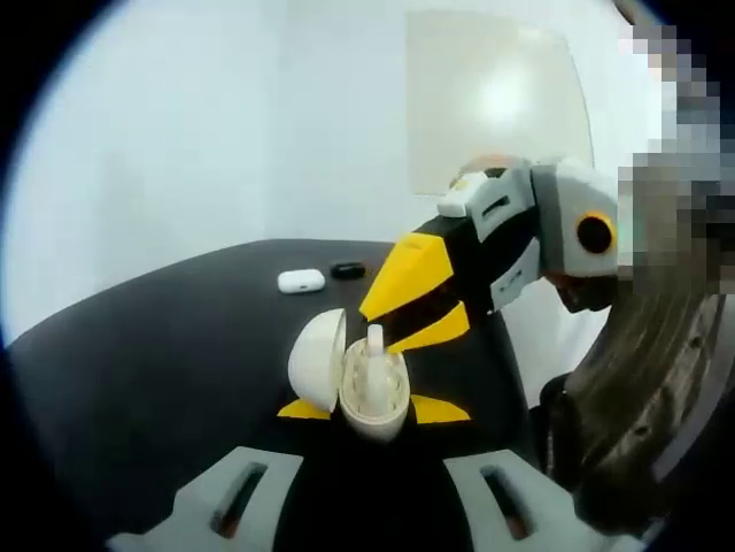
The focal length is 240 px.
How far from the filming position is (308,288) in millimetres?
292

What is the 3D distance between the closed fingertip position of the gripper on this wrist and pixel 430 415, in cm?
4.9

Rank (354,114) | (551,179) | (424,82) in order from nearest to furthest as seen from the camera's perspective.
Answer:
(551,179) < (424,82) < (354,114)

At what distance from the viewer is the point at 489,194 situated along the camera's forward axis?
0.357 feet

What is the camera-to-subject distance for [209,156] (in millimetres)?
512

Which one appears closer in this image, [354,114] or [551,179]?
[551,179]

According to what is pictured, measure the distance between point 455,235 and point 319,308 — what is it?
17.8 centimetres

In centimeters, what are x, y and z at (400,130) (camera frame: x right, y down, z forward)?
(7.2, -43.8, 59.8)

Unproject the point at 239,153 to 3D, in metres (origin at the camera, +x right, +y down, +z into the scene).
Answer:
(-0.439, -0.420, 0.616)

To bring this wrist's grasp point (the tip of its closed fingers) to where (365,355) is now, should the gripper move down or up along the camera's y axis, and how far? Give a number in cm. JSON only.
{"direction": "up", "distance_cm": 2.2}

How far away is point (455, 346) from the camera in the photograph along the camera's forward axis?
0.591 feet

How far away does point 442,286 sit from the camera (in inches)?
4.46

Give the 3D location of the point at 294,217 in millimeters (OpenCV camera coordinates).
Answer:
(-275, -224, 782)

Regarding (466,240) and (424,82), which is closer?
(466,240)

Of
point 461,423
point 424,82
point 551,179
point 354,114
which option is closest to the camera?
point 461,423

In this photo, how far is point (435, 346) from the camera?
18.0 cm

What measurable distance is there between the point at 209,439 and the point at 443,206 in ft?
0.552

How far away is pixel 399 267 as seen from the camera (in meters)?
0.103

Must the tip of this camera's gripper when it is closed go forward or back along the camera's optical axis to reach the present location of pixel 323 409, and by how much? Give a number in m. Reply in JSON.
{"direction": "back", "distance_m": 0.043}

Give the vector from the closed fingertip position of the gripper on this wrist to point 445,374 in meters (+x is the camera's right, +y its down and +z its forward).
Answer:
(0.049, 0.010, 0.025)

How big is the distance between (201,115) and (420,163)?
65.9cm

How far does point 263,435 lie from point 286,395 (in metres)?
0.064

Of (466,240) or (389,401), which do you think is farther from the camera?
(466,240)

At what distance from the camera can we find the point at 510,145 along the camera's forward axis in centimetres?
51.8

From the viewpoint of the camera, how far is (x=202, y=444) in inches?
3.08

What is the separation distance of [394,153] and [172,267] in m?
0.663

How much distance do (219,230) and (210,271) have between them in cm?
31.7
